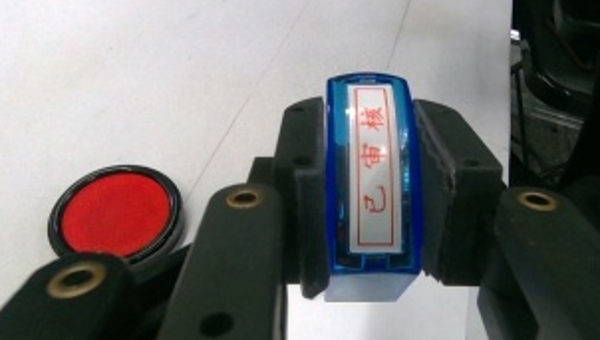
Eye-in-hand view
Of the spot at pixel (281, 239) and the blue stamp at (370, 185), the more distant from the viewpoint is the blue stamp at (370, 185).
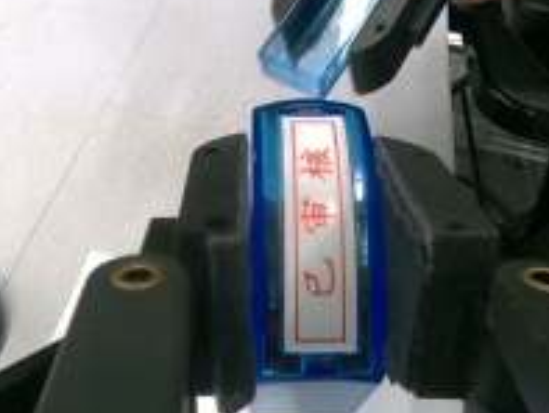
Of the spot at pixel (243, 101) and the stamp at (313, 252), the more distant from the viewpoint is the spot at pixel (243, 101).
